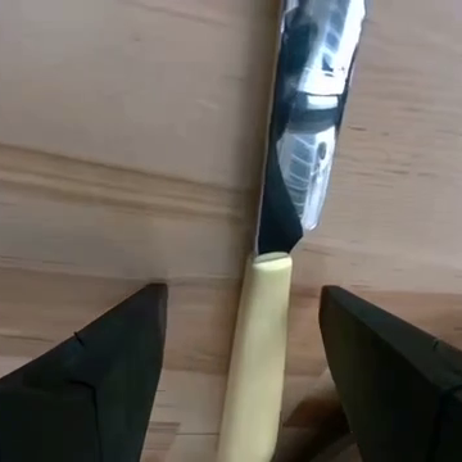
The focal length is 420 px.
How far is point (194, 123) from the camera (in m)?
0.073
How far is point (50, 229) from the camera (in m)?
0.085
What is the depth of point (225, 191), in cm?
8.2
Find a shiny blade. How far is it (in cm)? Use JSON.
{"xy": [322, 23], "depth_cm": 6.3}
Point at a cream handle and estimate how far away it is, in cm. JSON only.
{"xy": [250, 422], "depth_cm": 11.7}
